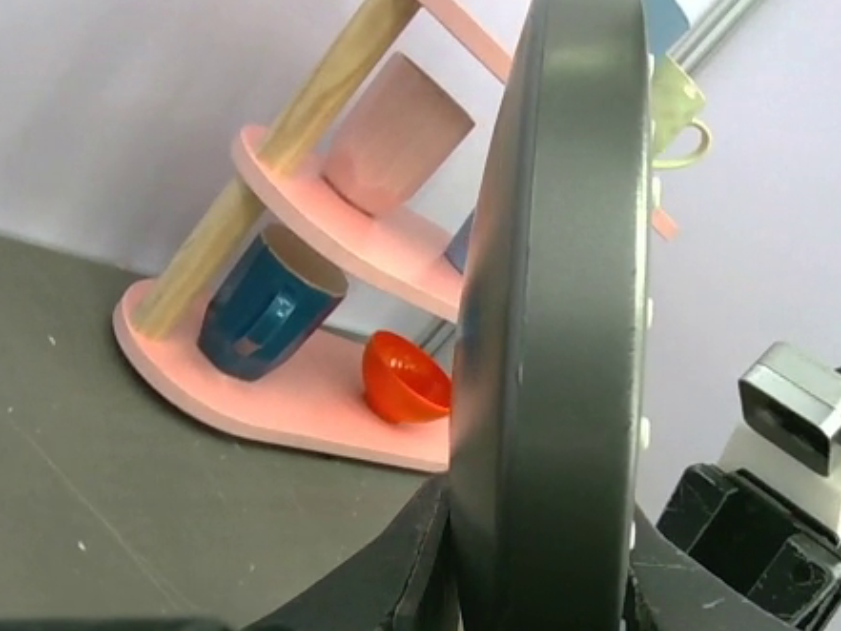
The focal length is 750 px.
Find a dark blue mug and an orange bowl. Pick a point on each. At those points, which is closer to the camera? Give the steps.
Dark blue mug: at (281, 290), depth ≈ 55.2 cm
Orange bowl: at (409, 387), depth ≈ 71.0 cm
Depths: 55.2 < 71.0
Closer: dark blue mug
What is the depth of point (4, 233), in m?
0.597
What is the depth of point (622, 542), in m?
0.080
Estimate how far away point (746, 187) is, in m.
0.903
